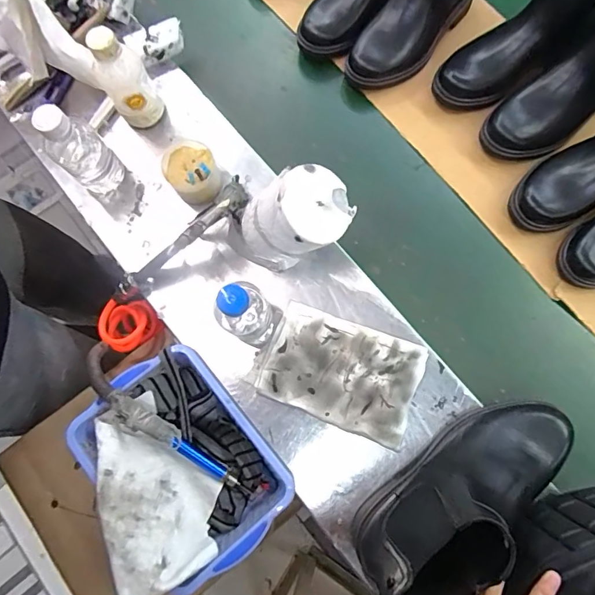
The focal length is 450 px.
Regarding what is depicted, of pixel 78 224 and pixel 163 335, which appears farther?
pixel 78 224

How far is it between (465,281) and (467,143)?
196 millimetres

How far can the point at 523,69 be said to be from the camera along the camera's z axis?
0.574 meters

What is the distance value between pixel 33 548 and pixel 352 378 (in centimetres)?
121.4

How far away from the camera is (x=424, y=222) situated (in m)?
0.608

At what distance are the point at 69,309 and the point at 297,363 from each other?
54.2 cm

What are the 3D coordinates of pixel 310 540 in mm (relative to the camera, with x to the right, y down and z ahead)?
(35, 645, 1205)

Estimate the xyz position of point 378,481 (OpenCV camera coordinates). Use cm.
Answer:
(9.3, 21.1, 51.9)

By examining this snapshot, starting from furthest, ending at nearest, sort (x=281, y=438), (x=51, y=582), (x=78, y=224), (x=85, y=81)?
1. (x=78, y=224)
2. (x=51, y=582)
3. (x=85, y=81)
4. (x=281, y=438)

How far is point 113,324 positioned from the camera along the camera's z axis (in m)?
0.604

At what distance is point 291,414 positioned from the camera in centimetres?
54.1

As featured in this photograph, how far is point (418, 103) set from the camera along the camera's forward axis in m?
0.645

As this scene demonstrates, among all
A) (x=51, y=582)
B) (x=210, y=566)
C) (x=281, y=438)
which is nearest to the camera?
(x=210, y=566)

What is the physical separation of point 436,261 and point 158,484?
17.02 inches

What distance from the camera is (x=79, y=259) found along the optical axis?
34.90 inches

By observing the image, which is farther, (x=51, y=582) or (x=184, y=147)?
(x=51, y=582)

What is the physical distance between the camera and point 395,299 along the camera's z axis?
22.76 inches

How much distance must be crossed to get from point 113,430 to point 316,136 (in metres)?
0.468

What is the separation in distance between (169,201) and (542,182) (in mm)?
486

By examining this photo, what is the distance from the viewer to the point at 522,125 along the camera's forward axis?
57.9cm

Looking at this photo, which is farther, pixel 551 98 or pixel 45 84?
pixel 45 84

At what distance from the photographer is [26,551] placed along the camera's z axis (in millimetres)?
1248

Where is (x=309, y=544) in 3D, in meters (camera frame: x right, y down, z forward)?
(0.034, 0.663, 1.222)
